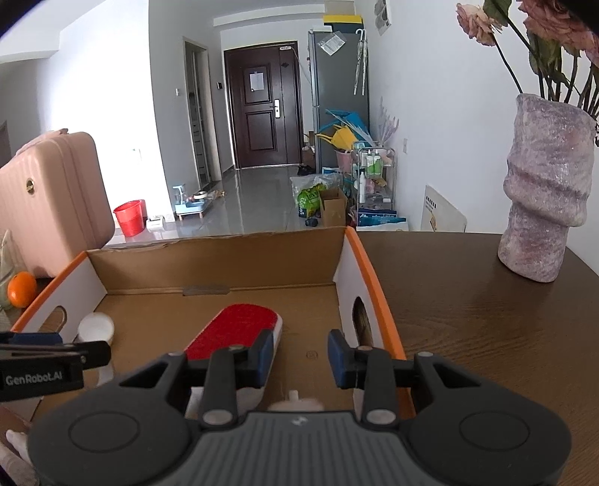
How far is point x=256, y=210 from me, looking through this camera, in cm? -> 276.3 centimetres
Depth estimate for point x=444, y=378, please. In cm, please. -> 7.6 centimetres
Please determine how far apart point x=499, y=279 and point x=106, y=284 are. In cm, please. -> 52.2 centimetres
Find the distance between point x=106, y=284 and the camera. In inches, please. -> 12.1 inches
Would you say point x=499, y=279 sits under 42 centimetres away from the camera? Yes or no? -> yes
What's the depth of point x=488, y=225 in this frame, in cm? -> 73.2 centimetres
